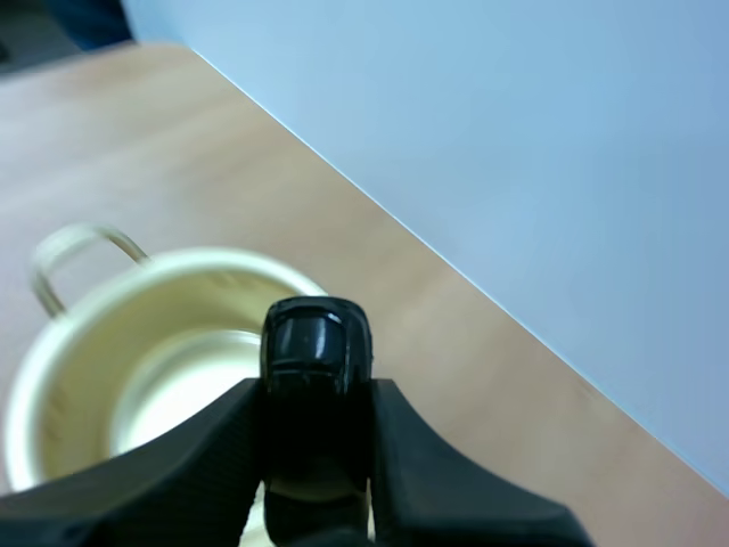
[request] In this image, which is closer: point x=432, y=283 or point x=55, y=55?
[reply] point x=432, y=283
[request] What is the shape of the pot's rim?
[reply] Round
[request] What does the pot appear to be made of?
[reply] The pot appears to be made of metal.
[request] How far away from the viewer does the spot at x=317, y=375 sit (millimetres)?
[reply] about 105 millimetres
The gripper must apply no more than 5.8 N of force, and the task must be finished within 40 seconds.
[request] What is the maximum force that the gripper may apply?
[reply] 5.8 N
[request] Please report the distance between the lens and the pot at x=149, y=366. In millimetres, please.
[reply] about 267 millimetres
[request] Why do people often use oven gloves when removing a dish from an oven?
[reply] Oven gloves protect the hands from being burned by the hot dish.
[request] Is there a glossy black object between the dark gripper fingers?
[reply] Yes, a glossy black object is between the gripper fingers.
